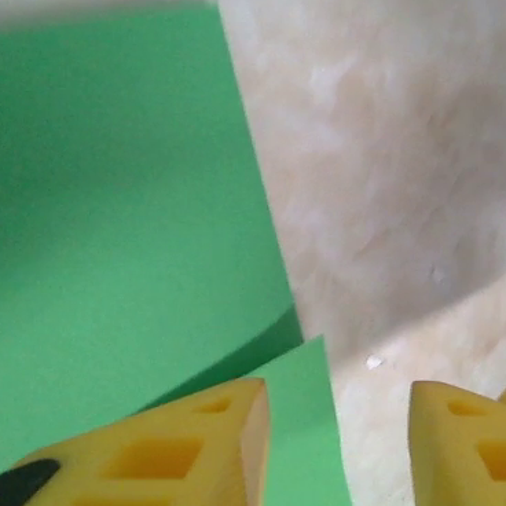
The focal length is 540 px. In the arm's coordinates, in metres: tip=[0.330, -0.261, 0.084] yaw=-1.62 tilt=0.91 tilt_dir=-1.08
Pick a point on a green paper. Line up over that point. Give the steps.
Green paper: pixel (94, 263)
Where the gripper would land: (142, 333)
Offset right in the image ≈ -0.012 m
Offset up in the image ≈ 0.019 m
Image right, in the arm's axes = (cos(yaw), sin(yaw)) = (cos(-1.62), sin(-1.62)) = (-0.049, -0.999)
Image up, in the arm's axes = (-sin(yaw), cos(yaw)) = (0.999, -0.049)
Move = offset right · image right + offset up · image up = -0.012 · (-0.049, -0.999) + 0.019 · (0.999, -0.049) = (0.020, 0.011) m
Target = tip + move = (0.330, -0.261) + (0.020, 0.011) = (0.350, -0.250) m
Distance to move = √(0.020² + 0.011²) = 0.023 m
Lined up already (within 0.02 m)? 0.023 ≥ 0.02, so no
